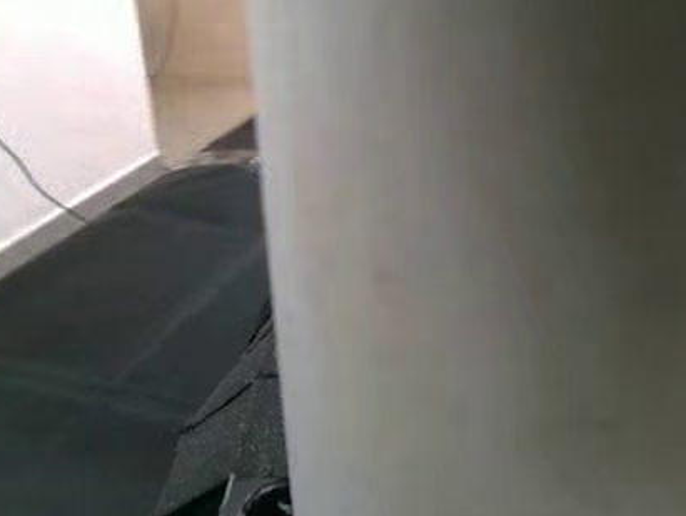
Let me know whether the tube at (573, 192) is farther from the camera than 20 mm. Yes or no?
yes

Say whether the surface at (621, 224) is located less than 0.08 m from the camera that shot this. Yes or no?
yes

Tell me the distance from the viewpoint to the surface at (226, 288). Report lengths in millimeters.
522

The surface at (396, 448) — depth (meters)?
0.06

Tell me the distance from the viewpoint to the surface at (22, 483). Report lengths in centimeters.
36

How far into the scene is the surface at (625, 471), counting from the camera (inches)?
2

